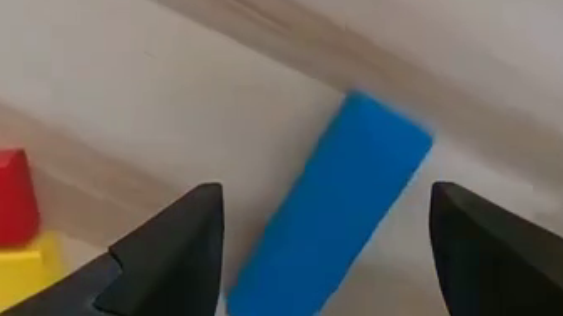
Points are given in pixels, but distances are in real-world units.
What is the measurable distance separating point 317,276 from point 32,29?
12.2 centimetres

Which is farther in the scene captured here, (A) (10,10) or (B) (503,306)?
(A) (10,10)

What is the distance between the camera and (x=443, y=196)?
0.100m

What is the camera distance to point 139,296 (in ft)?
0.212

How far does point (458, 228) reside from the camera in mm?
92

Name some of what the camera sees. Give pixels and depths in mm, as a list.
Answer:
- blue block (325, 214): 180 mm

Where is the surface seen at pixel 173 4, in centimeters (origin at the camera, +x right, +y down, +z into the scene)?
(-3.3, -4.7, 16.1)

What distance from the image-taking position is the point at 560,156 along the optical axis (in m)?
0.185

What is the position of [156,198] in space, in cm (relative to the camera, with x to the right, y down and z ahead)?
(-4.3, 1.3, 18.6)

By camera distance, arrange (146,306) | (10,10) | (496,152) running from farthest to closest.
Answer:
(496,152) > (10,10) > (146,306)

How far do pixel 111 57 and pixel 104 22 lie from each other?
0.036ft

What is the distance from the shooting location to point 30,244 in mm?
180

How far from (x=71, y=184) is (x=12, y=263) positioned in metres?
0.031

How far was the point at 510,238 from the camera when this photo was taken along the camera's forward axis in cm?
8.0

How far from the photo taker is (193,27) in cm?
16.4

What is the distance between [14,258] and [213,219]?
0.368 feet

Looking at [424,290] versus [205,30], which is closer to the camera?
[205,30]

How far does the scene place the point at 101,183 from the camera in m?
0.183
